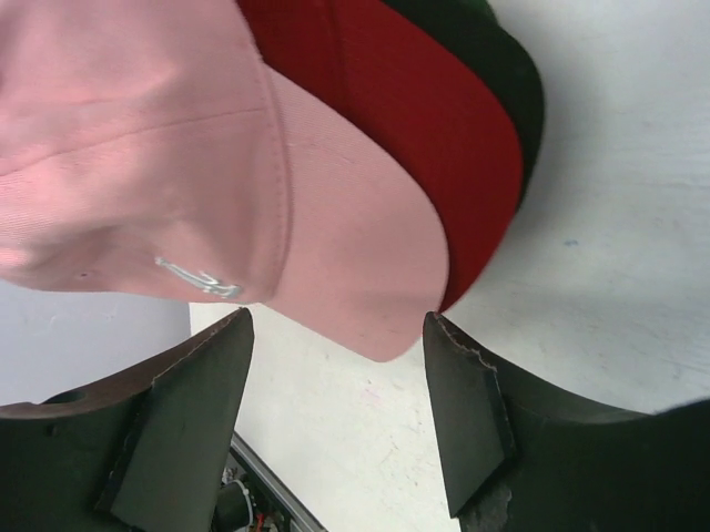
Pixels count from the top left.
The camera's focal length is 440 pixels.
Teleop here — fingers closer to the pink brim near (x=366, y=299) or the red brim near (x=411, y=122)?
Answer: Among the pink brim near (x=366, y=299) and the red brim near (x=411, y=122), the end effector's fingertips are closer to the pink brim.
